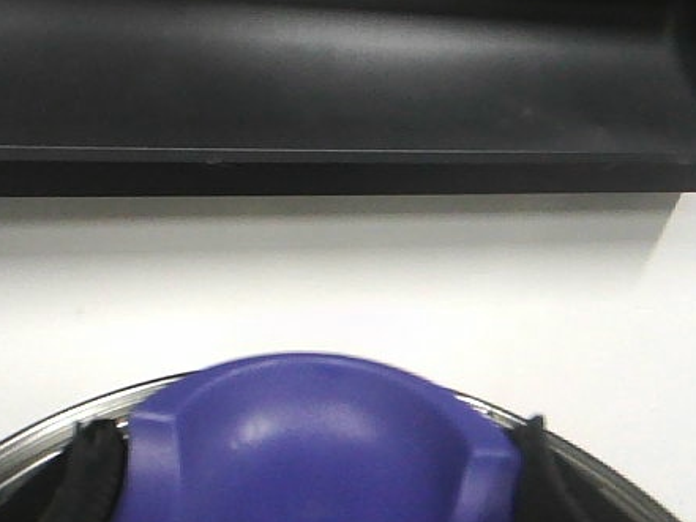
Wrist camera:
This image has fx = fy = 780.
Prompt: I'm trying to figure out how much farther back the surface at 651,35 is than the rounded violet-blue plastic knob at 305,518. Any idea?
Response: 341mm

